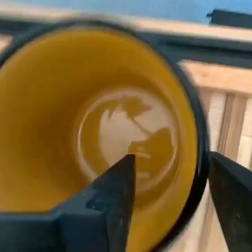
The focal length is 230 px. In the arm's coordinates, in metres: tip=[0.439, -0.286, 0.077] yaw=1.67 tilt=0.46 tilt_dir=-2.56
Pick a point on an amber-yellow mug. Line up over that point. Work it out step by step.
Amber-yellow mug: at (81, 133)
Going straight down, the gripper lands at: (182, 156)
Gap right in the picture ≈ -0.074 m
Gap up in the picture ≈ 0.015 m
Picture right, in the arm's axes = (cos(yaw), sin(yaw)) = (cos(1.67), sin(1.67)) = (-0.099, 0.995)
Picture up, in the arm's axes = (-sin(yaw), cos(yaw)) = (-0.995, -0.099)
Move = gap right × picture right + gap up × picture up = -0.074 × (-0.099, 0.995) + 0.015 × (-0.995, -0.099) = (-0.008, -0.075) m
Goal = tip + move = (0.439, -0.286) + (-0.008, -0.075) = (0.431, -0.361) m
Distance to move = √((-0.008)² + (-0.075)²) = 0.075 m
Lined up before moving (within 0.02 m)? 0.075 ≥ 0.02, so no
